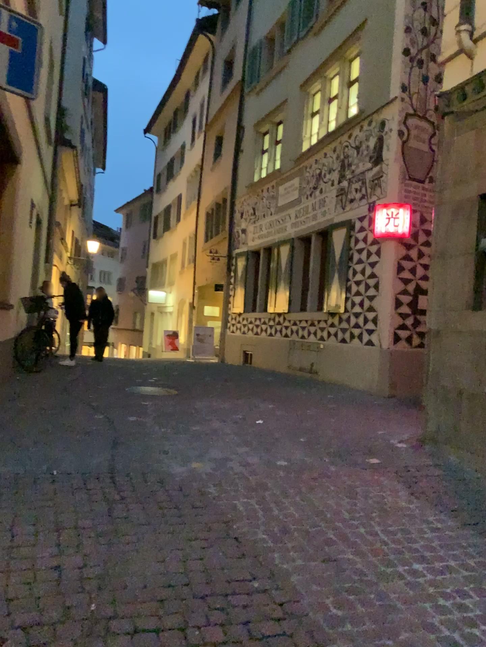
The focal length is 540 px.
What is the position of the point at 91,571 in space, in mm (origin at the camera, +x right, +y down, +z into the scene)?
(-688, 1164, 2447)

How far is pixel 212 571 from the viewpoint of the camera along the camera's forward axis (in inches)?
102

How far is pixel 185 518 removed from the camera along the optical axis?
317 cm

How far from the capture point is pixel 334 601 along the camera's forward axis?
248cm

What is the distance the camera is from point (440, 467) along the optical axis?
185 inches

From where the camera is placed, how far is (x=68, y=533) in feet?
9.12

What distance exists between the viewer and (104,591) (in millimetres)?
2305

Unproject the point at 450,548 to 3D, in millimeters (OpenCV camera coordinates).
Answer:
(1204, 1342, 3098)

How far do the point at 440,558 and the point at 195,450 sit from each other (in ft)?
7.22

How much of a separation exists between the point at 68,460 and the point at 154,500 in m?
0.88

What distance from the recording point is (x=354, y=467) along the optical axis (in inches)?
177

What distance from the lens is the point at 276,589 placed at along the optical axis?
2.52 metres

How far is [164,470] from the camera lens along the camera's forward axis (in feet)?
12.9

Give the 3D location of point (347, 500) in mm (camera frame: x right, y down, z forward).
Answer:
(725, 1276, 3715)
